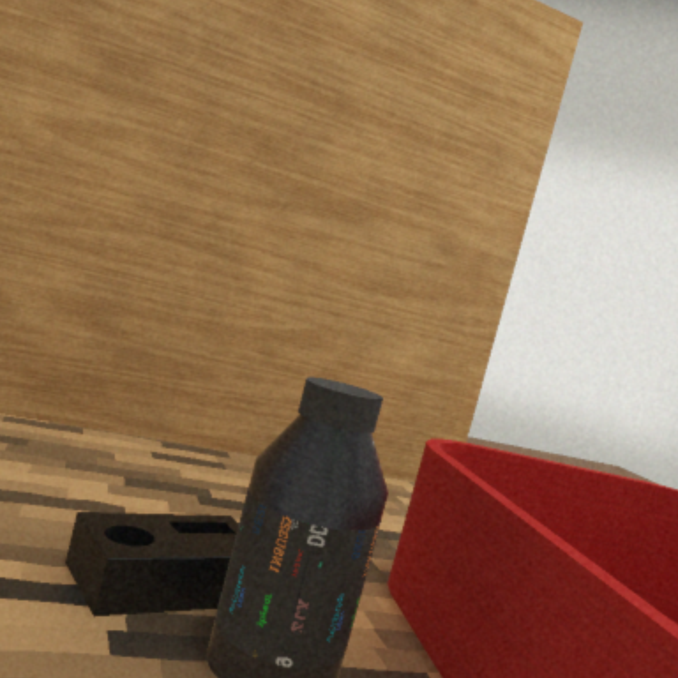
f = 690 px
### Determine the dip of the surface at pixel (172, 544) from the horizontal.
0 deg

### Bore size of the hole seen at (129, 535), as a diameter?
0.8 inches

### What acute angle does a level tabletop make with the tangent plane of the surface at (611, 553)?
90 deg

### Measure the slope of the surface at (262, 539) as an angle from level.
90 deg

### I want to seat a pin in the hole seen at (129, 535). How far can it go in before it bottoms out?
0.3 inches

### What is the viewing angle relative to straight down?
87 deg

